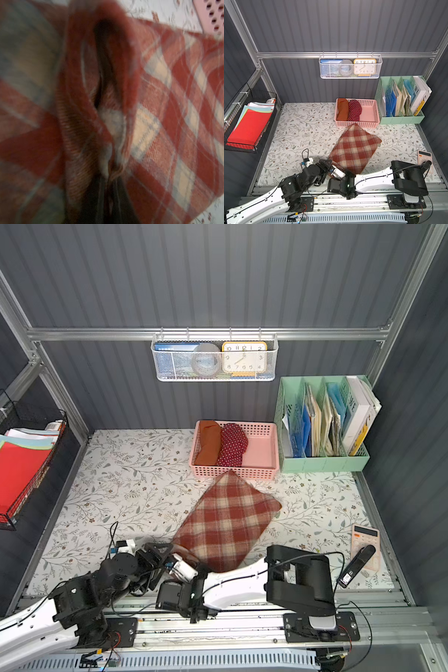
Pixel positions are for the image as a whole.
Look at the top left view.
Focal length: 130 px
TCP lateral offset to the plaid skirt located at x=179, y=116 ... 8.9 cm to the right
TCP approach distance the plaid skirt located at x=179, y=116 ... 8.3 cm
